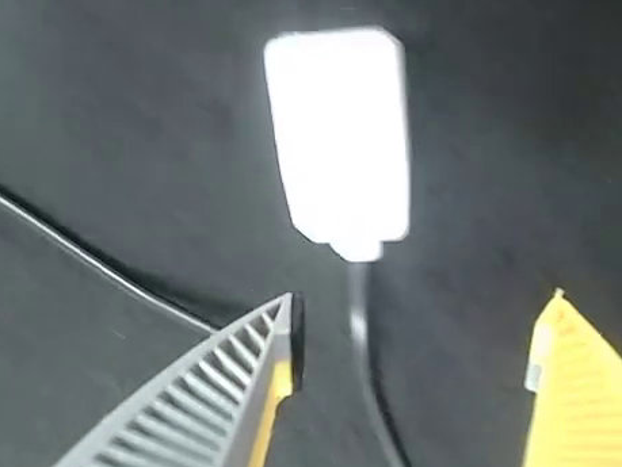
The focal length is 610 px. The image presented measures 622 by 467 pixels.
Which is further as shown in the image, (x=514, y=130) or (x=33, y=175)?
(x=33, y=175)

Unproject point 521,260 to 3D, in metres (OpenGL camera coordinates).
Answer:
(0.058, -0.008, -0.170)

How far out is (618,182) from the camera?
0.522ft

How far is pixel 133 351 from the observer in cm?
20.5

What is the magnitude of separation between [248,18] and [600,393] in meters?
0.123

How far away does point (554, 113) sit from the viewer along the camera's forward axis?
0.514 feet

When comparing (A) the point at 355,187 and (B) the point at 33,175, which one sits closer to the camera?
(A) the point at 355,187

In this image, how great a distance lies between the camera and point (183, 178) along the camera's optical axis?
0.596 feet

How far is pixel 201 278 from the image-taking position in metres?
0.191

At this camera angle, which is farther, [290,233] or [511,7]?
[290,233]

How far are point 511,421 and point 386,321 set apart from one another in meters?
0.049

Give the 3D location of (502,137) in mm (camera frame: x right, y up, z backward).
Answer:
(50, 25, -161)

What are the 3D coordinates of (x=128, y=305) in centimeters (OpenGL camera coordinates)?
(-5.8, -2.3, -19.9)

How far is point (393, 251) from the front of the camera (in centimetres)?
17.7

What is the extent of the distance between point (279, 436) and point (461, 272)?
8.3 cm

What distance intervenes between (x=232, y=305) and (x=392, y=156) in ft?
0.244

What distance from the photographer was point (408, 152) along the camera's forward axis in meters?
0.167

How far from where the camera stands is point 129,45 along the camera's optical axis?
17.2 cm

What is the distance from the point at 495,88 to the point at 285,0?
2.33 inches

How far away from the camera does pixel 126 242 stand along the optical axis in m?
0.192

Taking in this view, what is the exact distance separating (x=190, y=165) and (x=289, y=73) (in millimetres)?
50

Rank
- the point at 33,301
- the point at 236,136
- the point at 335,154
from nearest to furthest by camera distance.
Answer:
the point at 335,154 → the point at 236,136 → the point at 33,301

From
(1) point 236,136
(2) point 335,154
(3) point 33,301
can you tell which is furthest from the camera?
(3) point 33,301
